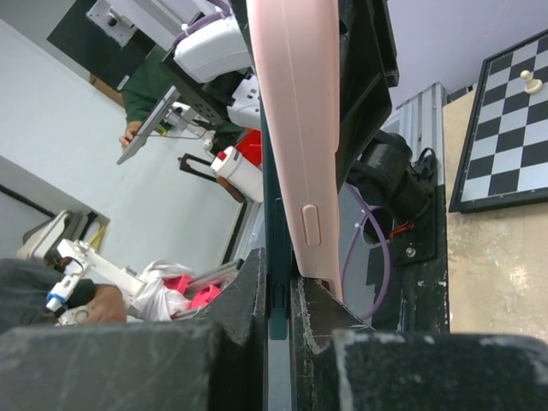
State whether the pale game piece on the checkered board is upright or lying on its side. Lying on its side
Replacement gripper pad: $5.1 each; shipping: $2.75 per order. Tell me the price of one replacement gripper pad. $5.1 each
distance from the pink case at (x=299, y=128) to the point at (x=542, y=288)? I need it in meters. 0.41
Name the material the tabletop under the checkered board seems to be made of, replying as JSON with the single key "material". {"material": "wood"}
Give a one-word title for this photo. Robotics
